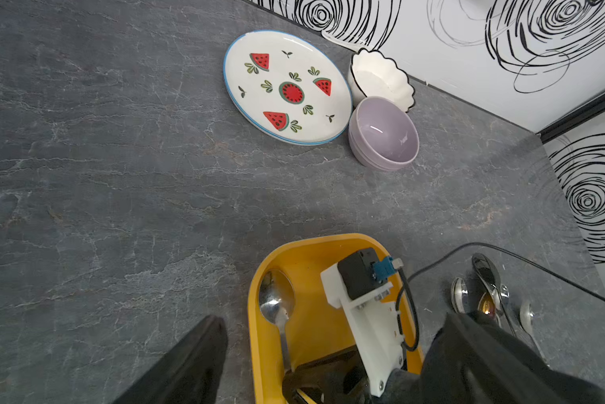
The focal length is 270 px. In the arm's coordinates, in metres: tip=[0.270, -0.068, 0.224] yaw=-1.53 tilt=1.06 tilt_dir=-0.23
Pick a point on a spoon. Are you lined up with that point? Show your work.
Spoon: pixel (277, 291)
Going straight down, the gripper lands at: (249, 334)
Offset right in the picture ≈ 0.034 m
Offset up in the picture ≈ 0.039 m
Picture right, in the arm's axes = (cos(yaw), sin(yaw)) = (cos(-1.53), sin(-1.53)) = (0.041, -0.999)
Picture up, in the arm's axes = (-sin(yaw), cos(yaw)) = (0.999, 0.041)
Move = offset right × picture right + offset up × picture up = 0.034 × (0.041, -0.999) + 0.039 × (0.999, 0.041) = (0.040, -0.032) m
New position = tip + move = (0.270, -0.068) + (0.040, -0.032) = (0.310, -0.100) m
Length of the move = √(0.040² + (-0.032)²) = 0.051 m
Lined up (within 0.02 m)? 0.051 ≥ 0.02, so no
